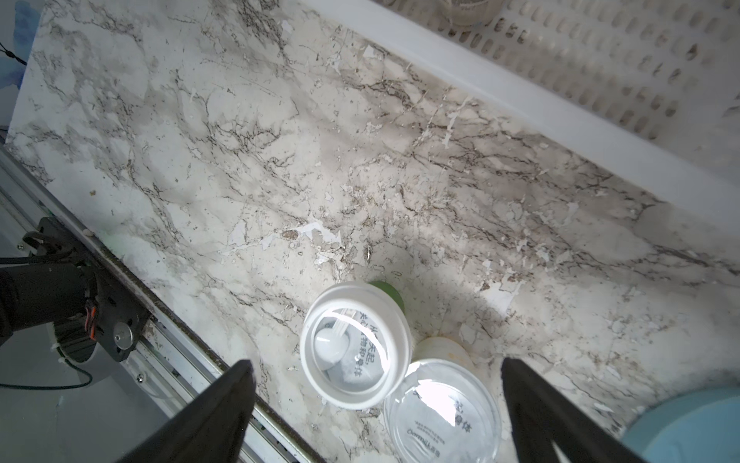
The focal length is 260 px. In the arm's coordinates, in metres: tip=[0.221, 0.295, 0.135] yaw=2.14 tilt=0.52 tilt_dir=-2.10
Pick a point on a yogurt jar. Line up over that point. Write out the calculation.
Yogurt jar: at (355, 335)
Spot straight below the gripper: (399, 320)
Offset right in the picture ≈ -0.026 m
Offset up in the picture ≈ -0.009 m
Picture right, in the arm's axes = (cos(yaw), sin(yaw)) = (cos(2.14), sin(2.14)) = (-0.539, 0.842)
Picture up, in the arm's axes = (-sin(yaw), cos(yaw)) = (-0.842, -0.539)
Move = offset right × picture right + offset up × picture up = -0.026 × (-0.539, 0.842) + (-0.009) × (-0.842, -0.539) = (0.022, -0.017) m
Target = tip + move = (0.221, 0.295) + (0.022, -0.017) = (0.243, 0.278) m
Length of the move = √(0.022² + (-0.017)²) = 0.028 m
Lined up already (within 0.02 m)? 0.028 ≥ 0.02, so no
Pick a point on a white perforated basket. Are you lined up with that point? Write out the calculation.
White perforated basket: at (620, 76)
Spot straight below the gripper: (399, 320)
Offset right in the picture ≈ 0.141 m
Offset up in the picture ≈ 0.148 m
Picture right, in the arm's axes = (cos(yaw), sin(yaw)) = (cos(2.14), sin(2.14)) = (-0.539, 0.842)
Picture up, in the arm's axes = (-sin(yaw), cos(yaw)) = (-0.842, -0.539)
Move = offset right × picture right + offset up × picture up = 0.141 × (-0.539, 0.842) + 0.148 × (-0.842, -0.539) = (-0.201, 0.039) m
Target = tip + move = (0.221, 0.295) + (-0.201, 0.039) = (0.020, 0.334) m
Length of the move = √((-0.201)² + 0.039²) = 0.205 m
Lined up (within 0.02 m)? 0.205 ≥ 0.02, so no
